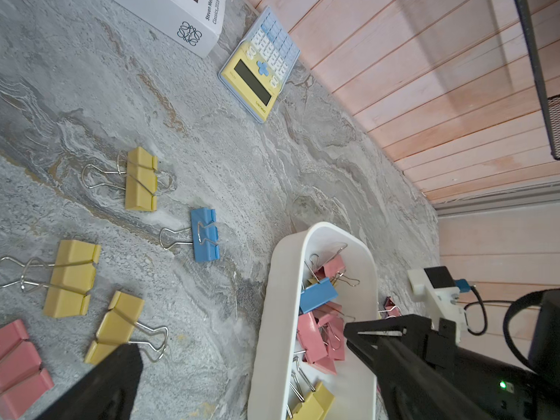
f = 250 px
**If the arm swaps the places of the pink binder clip @ column 4, row 357 and the blue binder clip @ column 203, row 217, which way does the pink binder clip @ column 4, row 357 travel in the image, left or right?**
right

**To drag a cursor across this photo from the blue binder clip @ column 203, row 217 to the yellow clip @ column 74, row 270, which way would you move the mouse, left or right?**
left

**After mirroring the image top-to-bottom, which would appear higher, the pink binder clip @ column 4, row 357 or the blue binder clip @ column 203, row 217?**
the pink binder clip

**Of the two upright gridlines in a rule-of-thirds overlay, which one, left or right, is more distant from the pink binder clip @ column 4, row 357?**
right

